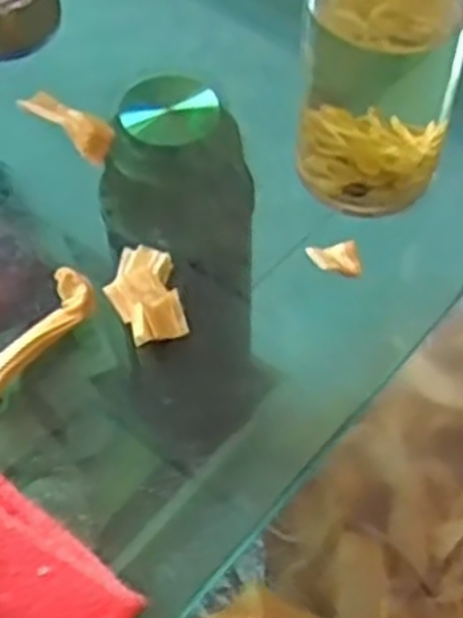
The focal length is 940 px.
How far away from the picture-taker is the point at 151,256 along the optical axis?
43.3cm

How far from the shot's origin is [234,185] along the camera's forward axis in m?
0.537

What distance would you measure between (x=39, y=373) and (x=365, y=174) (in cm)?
32.3

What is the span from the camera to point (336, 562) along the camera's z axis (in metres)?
0.639

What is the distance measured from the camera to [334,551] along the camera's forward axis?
0.651 meters

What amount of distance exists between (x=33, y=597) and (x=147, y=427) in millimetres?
340

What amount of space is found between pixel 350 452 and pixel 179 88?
32.1 cm

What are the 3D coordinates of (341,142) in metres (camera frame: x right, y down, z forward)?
(0.049, -0.073, 0.426)

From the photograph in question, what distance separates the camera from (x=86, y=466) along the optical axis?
0.669m

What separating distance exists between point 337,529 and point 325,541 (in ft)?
0.057

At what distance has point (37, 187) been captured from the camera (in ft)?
2.547

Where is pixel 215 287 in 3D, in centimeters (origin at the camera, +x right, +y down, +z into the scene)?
(-0.9, -1.2, 56.2)

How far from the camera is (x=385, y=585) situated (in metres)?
0.635

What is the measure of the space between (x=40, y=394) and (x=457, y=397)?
35.6cm

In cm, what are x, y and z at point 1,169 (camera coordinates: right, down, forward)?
(-18.4, -11.0, 77.5)

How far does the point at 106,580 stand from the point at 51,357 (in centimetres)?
34.1

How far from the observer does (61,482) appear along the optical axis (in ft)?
2.178

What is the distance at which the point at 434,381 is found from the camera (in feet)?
2.654
